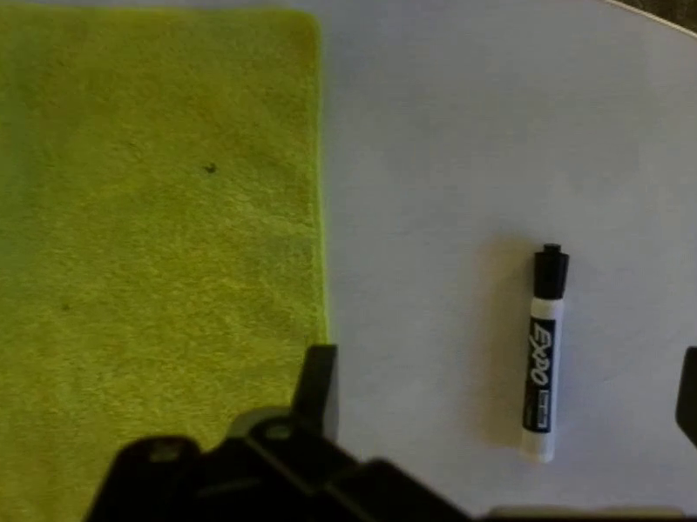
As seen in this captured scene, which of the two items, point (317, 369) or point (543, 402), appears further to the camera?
point (543, 402)

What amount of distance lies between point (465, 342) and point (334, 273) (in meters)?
0.084

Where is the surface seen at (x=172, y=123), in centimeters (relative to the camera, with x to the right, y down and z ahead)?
(-9.1, -7.2, 34.1)

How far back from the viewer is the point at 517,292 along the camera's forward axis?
13.79 inches

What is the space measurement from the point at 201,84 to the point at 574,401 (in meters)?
0.270

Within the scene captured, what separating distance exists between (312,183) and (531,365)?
158 millimetres

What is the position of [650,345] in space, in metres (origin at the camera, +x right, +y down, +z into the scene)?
(0.172, 0.048, 0.352)

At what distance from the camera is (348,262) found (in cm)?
35.2

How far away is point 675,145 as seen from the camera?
330 millimetres

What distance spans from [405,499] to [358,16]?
0.936 feet

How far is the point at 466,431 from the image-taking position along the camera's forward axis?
0.369 m

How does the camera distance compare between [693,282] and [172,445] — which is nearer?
[172,445]

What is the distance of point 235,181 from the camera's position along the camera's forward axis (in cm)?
34.5

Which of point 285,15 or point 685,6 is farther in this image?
point 685,6

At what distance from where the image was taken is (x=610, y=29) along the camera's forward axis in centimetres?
32.1

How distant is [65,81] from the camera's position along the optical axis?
1.112ft

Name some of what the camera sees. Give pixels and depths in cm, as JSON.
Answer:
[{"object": "marker", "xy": [544, 362], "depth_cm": 34.8}]

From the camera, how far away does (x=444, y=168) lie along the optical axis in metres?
0.339
